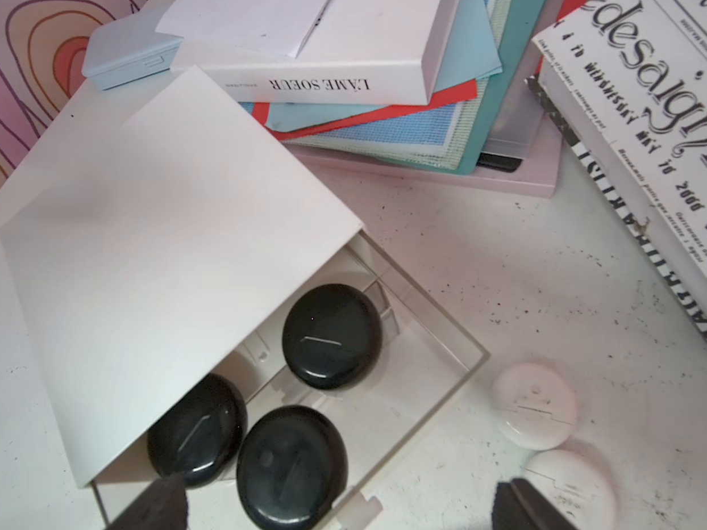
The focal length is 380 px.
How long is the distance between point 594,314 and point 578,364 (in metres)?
0.036

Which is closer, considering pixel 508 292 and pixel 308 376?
pixel 308 376

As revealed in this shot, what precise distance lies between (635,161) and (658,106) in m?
0.036

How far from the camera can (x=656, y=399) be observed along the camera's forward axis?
239 mm

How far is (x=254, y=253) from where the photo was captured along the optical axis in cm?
17.7

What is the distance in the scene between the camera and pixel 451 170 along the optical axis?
0.988 feet

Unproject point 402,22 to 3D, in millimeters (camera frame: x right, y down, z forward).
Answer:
(38, -179, 314)

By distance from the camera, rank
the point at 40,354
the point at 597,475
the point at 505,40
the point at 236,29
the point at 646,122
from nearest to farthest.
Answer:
the point at 40,354
the point at 597,475
the point at 646,122
the point at 505,40
the point at 236,29

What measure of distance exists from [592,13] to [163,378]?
334 mm

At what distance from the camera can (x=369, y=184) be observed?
0.356 meters

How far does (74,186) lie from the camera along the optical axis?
0.743 feet

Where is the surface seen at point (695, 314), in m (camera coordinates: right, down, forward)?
(0.216, 0.030, 0.244)

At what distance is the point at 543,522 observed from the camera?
0.246ft

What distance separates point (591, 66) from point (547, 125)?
6.1 centimetres

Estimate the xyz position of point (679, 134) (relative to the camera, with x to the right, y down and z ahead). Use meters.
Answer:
(0.197, -0.073, 0.238)

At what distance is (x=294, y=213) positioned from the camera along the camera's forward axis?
0.180 m

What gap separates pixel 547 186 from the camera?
0.296m

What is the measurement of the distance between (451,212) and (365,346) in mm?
185

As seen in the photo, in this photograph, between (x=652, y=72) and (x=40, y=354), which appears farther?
(x=652, y=72)

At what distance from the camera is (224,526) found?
0.263m

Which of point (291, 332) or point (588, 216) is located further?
point (588, 216)

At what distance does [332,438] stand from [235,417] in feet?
0.161

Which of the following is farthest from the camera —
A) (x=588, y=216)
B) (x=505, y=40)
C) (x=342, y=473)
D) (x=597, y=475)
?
(x=505, y=40)
